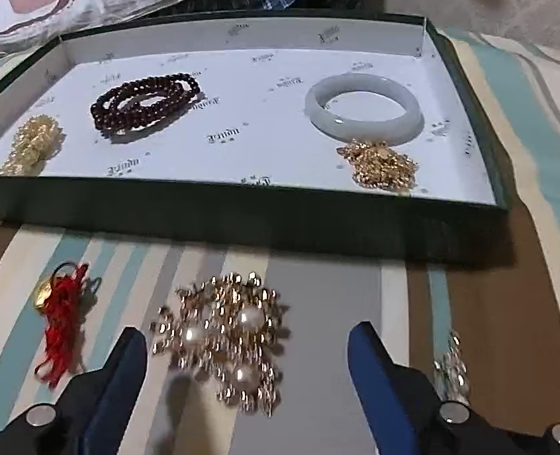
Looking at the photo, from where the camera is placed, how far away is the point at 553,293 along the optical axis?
0.141m

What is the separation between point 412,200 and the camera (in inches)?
5.25

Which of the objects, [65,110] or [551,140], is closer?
[551,140]

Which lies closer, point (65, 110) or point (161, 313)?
point (161, 313)

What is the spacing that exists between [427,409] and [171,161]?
0.586ft

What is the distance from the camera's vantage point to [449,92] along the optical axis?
0.218 metres

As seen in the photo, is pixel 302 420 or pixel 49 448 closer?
pixel 49 448

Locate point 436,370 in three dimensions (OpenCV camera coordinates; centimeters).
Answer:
(5.5, 4.9, 12.7)

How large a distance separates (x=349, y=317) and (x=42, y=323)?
12.5 cm

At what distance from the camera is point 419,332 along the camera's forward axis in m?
0.138

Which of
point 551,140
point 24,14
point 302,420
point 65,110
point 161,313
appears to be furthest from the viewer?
point 24,14

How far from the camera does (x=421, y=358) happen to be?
0.131 meters

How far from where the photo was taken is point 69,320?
139 millimetres

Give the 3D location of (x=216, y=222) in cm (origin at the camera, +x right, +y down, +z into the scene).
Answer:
(-2.5, -0.2, 15.9)

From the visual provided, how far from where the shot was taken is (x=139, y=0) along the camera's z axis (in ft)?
1.967

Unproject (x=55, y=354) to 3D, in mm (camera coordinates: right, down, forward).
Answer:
(-84, 48, 130)

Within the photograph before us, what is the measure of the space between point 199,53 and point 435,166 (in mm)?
217

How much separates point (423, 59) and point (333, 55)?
2.78 inches

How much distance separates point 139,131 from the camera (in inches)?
9.30

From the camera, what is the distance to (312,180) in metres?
0.195

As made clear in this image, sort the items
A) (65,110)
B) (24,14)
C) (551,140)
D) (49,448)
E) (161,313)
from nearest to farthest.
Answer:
(49,448) < (161,313) < (551,140) < (65,110) < (24,14)

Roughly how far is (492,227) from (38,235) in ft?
0.680

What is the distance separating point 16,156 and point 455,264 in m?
0.249
